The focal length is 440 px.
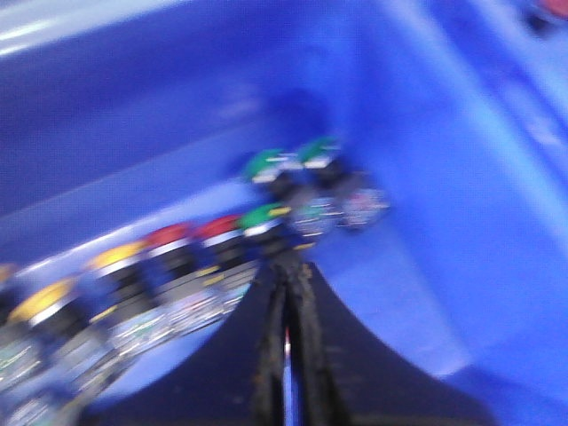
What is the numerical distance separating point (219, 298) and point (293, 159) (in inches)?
4.68

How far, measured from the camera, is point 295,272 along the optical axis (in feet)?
0.363

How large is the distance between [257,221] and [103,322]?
12.0 cm

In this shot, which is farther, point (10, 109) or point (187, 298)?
point (187, 298)

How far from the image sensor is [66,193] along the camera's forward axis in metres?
0.329

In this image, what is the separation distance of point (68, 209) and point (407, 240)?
0.256 m

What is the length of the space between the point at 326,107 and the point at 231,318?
283mm

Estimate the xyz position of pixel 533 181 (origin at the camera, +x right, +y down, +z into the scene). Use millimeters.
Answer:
(125, -7, 221)

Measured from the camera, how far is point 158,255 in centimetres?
29.9

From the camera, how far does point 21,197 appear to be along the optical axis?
30.9 cm

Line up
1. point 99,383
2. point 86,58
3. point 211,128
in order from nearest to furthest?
point 86,58, point 99,383, point 211,128

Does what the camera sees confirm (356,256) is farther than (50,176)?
Yes

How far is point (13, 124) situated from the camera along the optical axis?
0.802ft

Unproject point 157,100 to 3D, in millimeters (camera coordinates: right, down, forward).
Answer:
(-82, -61, 282)

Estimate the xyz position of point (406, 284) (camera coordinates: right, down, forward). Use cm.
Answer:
(9.8, 7.2, 35.3)

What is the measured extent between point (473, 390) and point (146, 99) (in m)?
0.311

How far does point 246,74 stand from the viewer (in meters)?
0.302

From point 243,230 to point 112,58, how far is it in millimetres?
138

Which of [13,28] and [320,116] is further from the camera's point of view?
[320,116]

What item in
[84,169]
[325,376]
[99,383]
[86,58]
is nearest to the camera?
[325,376]

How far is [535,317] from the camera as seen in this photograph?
0.246 m

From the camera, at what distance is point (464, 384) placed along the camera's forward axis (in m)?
0.332

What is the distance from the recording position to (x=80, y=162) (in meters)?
0.305
